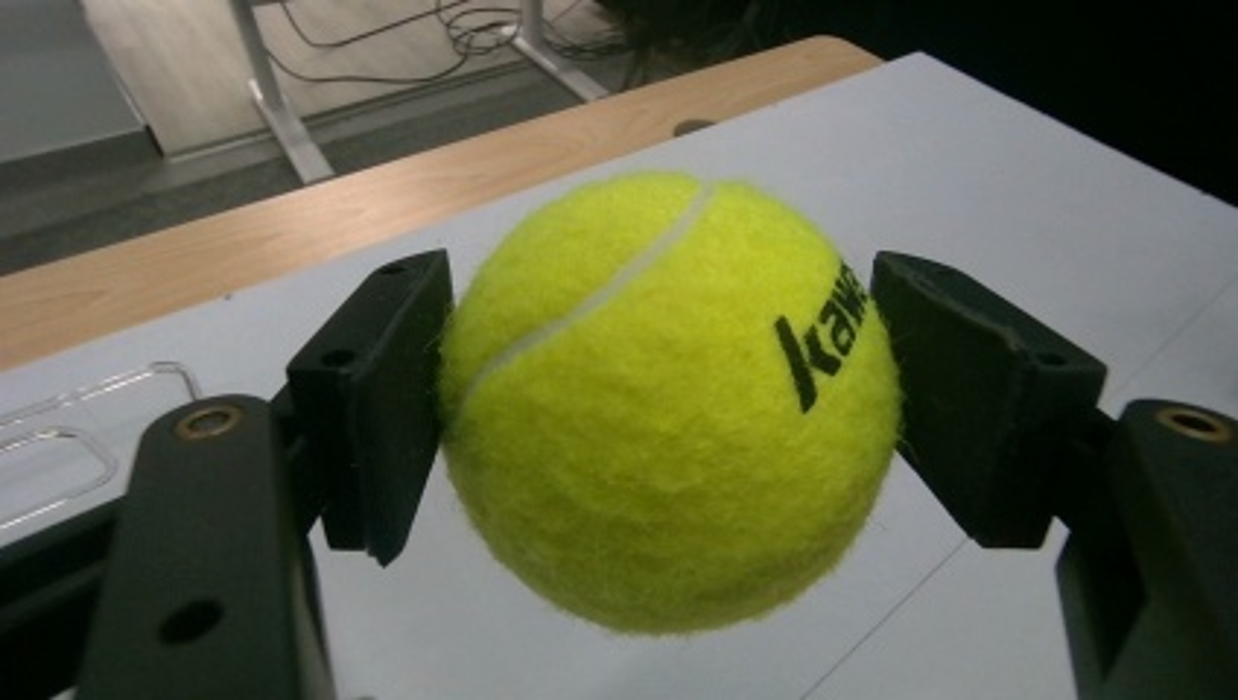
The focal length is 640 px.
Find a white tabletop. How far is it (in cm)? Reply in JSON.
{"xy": [1023, 176], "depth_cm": 46.0}
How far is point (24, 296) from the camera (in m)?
0.339
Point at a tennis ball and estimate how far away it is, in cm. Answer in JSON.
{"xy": [670, 398], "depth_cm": 7.7}
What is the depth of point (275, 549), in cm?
5.6
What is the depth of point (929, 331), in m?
0.095
